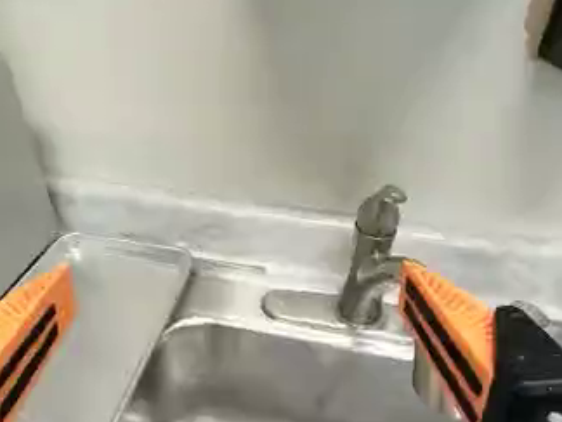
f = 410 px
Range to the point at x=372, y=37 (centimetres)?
Approximately 46.3 centimetres.
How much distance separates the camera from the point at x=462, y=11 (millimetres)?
Close to 438 millimetres.
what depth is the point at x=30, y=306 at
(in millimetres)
That's 138 millimetres.
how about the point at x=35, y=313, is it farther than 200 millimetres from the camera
no
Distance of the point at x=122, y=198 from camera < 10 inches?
no
